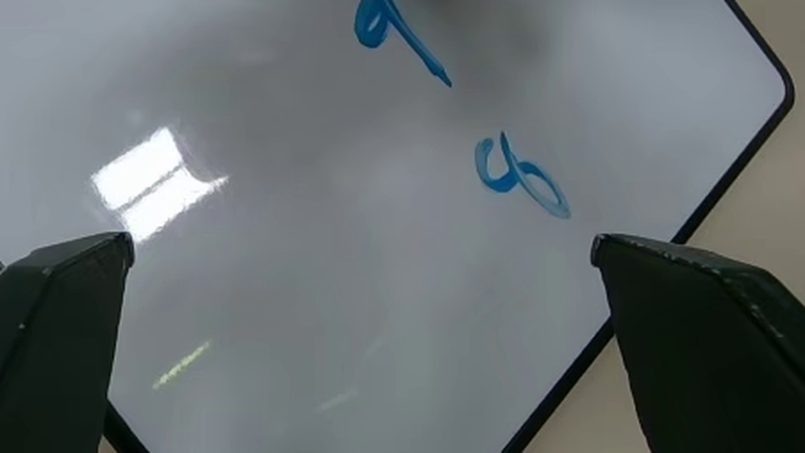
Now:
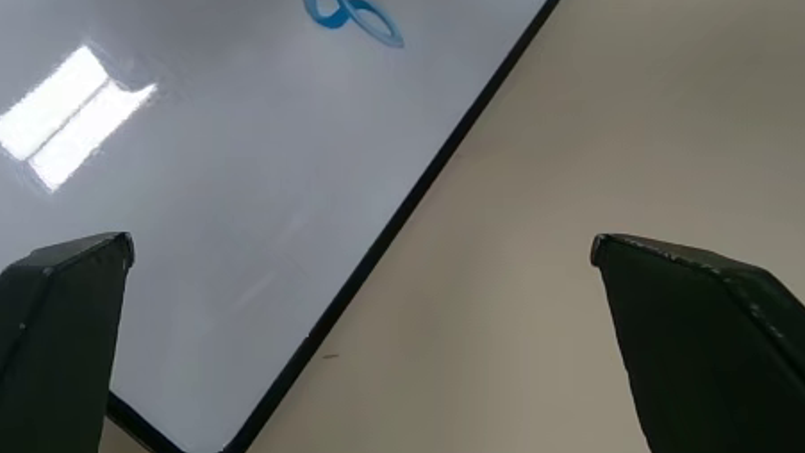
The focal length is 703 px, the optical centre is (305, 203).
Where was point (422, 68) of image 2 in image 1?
[587, 241]
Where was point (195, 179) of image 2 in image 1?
[349, 338]
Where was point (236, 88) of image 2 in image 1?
[400, 245]
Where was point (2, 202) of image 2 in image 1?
[159, 342]
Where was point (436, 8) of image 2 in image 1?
[606, 178]
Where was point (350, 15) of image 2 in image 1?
[519, 179]
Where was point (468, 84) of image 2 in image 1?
hidden
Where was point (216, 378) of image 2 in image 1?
out of view
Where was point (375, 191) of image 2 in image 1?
[529, 370]
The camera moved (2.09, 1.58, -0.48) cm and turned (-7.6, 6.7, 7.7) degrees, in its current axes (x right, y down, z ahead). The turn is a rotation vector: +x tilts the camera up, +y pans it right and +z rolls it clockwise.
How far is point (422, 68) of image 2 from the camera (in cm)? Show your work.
Same point in image 1: (587, 241)
Lens distortion: small
Corrected for the turn = (587, 241) rotated by (7.6, -6.7, -7.7) degrees = (493, 117)
Disparity in x = 493 - 422 = 71 px
Pixels from centre = 493 - 305 = 188 px
Depth = (focal length × move right - pixels from centre × move ahead) / disparity = (703 × 2.09 - 188 × (-0.48)) / 71 = (1469.27 - (-90.24)) / 71 = 1559.51 / 71 = 22.0 cm
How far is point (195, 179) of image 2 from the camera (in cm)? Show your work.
Same point in image 1: (349, 338)
Lens distortion: small
Corrected for the turn = (349, 338) rotated by (7.6, -6.7, -7.7) degrees = (278, 242)
Disparity in x = 278 - 195 = 83 px
Pixels from centre = 278 - 305 = -27 px
Depth = (focal length × move right - pixels from centre × move ahead) / disparity = (703 × 2.09 - (-27) × (-0.48)) / 83 = (1469.27 - 12.96) / 83 = 1456.31 / 83 = 17.5 cm
